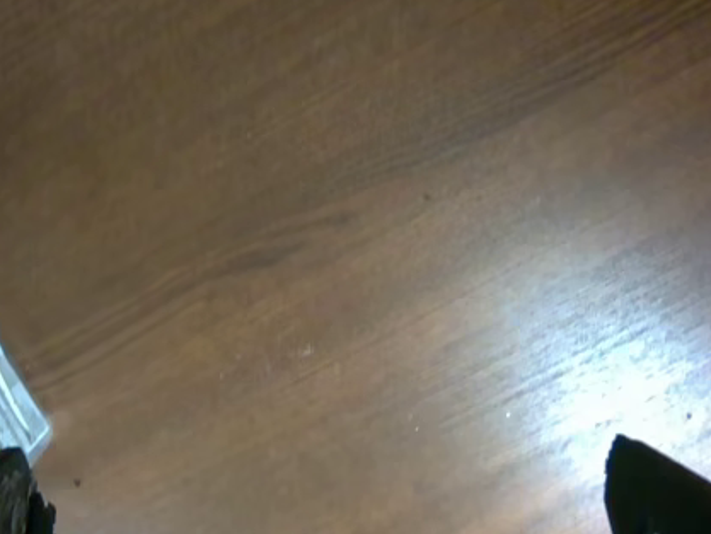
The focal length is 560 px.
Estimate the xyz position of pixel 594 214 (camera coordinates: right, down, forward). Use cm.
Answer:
(14.1, -3.2, 34.7)

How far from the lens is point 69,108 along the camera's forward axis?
30.3 centimetres

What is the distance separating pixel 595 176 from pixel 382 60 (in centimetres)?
14.3

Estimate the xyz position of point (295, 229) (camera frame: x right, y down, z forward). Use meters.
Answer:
(-0.036, -0.022, 0.330)

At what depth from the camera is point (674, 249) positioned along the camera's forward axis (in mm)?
357

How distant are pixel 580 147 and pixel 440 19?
110 mm

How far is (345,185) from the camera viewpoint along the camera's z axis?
32.8cm

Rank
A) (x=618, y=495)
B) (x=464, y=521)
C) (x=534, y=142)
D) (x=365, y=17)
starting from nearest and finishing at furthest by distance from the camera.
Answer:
(x=618, y=495), (x=365, y=17), (x=534, y=142), (x=464, y=521)

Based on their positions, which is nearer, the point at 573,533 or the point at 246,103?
the point at 246,103

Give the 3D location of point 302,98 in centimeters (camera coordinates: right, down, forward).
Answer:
(-3.1, -9.7, 31.7)

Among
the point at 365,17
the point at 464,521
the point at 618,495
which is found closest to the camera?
the point at 618,495

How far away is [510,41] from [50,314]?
316 millimetres

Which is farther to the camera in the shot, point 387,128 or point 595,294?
point 595,294

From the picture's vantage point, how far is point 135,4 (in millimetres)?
298

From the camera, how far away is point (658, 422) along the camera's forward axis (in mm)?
376

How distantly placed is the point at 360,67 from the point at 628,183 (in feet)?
0.57

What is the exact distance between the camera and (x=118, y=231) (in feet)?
1.04

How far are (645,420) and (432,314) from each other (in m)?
0.16

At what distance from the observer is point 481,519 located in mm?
376

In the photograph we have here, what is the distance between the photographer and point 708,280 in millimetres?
362

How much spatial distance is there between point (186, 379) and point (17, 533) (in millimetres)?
263

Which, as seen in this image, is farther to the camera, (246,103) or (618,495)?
(246,103)

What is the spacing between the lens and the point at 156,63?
0.30 m
